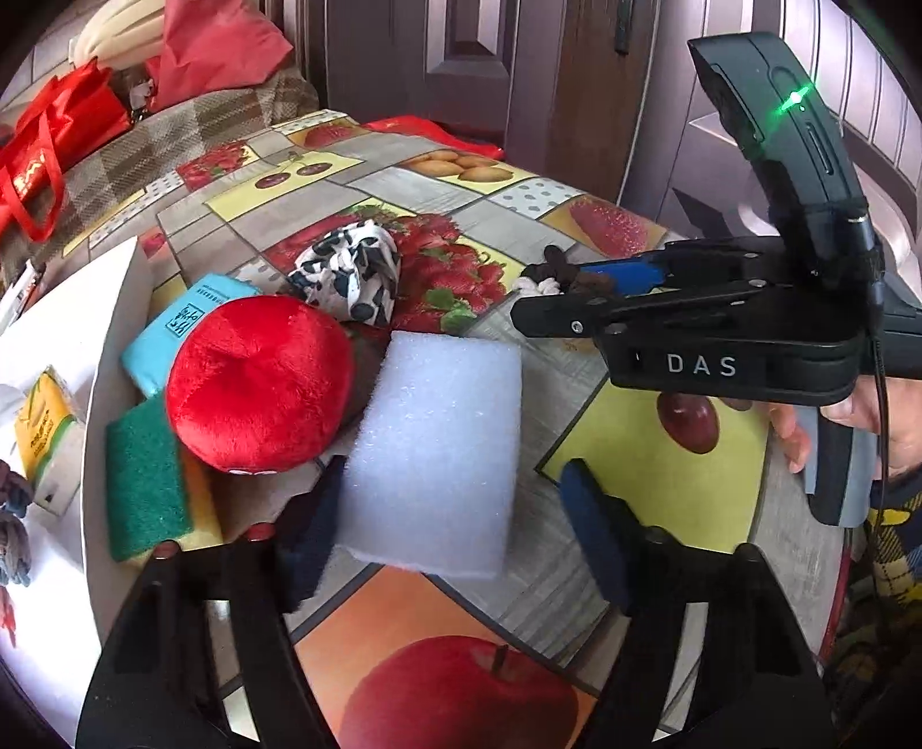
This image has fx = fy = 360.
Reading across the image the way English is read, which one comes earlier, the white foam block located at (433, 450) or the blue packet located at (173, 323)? The blue packet
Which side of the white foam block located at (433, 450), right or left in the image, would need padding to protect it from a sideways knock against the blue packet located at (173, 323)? Left
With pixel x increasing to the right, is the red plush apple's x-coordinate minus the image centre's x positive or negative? Negative
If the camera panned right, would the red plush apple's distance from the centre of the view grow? Yes
